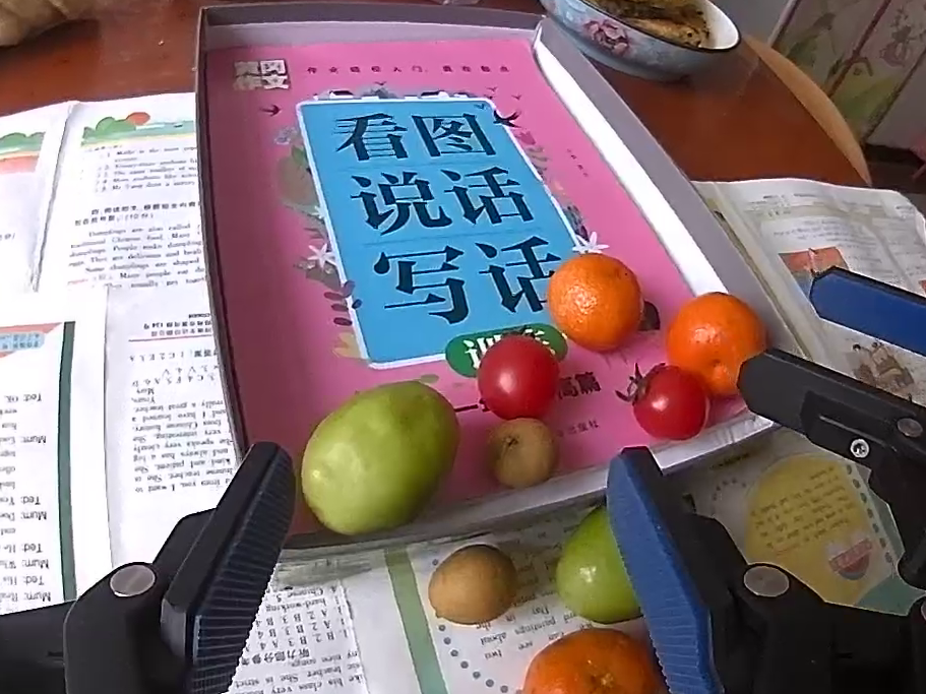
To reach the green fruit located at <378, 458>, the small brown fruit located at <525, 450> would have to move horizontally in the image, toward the left.
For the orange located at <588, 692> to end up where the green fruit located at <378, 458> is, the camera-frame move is 57 mm to the left, 66 mm up and 18 mm forward.
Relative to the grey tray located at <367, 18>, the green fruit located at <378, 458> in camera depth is closer.
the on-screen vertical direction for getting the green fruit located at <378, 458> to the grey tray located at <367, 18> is up
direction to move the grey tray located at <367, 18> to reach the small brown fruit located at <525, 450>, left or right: right
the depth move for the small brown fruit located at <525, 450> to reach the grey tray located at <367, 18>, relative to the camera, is farther
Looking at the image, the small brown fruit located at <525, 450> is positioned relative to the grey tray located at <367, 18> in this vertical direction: down.
